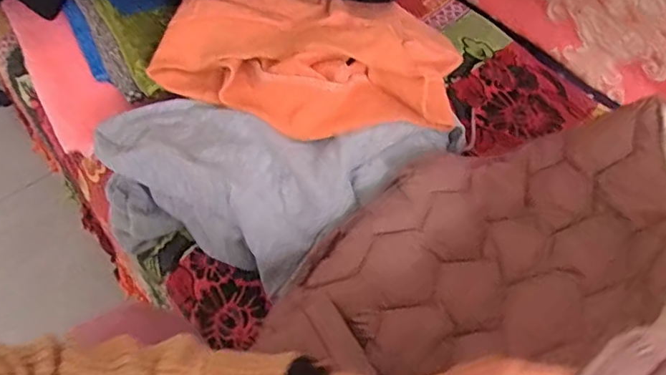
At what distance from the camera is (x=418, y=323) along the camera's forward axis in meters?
0.427

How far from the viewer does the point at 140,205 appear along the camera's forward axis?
55.1 cm

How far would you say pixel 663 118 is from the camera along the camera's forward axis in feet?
1.548

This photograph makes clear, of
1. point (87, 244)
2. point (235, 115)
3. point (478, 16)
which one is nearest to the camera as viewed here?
point (235, 115)

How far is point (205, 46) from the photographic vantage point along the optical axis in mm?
537

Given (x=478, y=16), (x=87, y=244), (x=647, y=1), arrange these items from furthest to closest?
(x=87, y=244) → (x=478, y=16) → (x=647, y=1)

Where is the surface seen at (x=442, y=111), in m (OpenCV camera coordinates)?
(0.104, -0.072, 0.505)

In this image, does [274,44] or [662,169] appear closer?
[662,169]

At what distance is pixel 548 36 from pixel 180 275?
1.791 feet

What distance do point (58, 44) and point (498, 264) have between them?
1.725 feet

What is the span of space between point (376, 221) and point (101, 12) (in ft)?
1.280

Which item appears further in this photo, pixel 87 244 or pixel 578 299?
pixel 87 244

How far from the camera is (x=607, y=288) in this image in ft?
1.445

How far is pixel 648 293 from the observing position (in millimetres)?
423

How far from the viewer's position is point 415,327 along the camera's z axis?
16.78 inches

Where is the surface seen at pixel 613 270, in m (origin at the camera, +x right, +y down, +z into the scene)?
(0.236, 0.070, 0.446)

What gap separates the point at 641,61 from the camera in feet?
2.032

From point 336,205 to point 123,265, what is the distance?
47.1cm

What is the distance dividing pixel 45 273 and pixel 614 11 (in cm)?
109.7

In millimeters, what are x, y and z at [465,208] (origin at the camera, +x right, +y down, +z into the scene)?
(118, 19, 474)

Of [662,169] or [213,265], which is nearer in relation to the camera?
[662,169]

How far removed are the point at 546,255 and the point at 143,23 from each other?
18.63 inches

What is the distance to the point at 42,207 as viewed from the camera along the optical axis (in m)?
1.064
